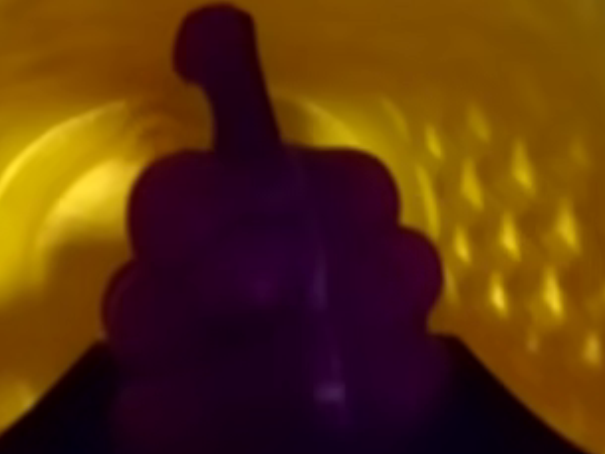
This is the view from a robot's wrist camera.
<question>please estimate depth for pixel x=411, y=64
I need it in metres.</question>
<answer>0.188 m.</answer>
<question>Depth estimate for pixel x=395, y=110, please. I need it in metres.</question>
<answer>0.206 m.</answer>
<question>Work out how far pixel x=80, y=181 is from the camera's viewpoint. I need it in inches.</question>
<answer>8.5 in.</answer>
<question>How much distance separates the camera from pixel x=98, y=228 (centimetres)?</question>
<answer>21.6 cm.</answer>
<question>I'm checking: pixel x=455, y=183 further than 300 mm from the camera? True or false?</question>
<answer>False.</answer>
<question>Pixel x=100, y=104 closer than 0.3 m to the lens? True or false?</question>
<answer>True.</answer>
